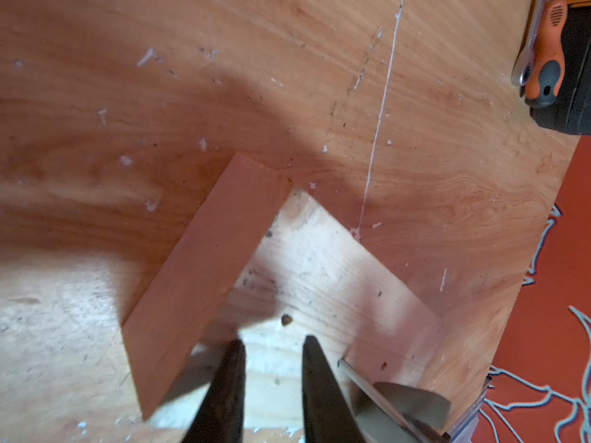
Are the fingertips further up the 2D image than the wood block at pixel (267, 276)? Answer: no
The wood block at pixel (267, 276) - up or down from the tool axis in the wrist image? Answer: up
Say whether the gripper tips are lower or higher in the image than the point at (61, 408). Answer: higher
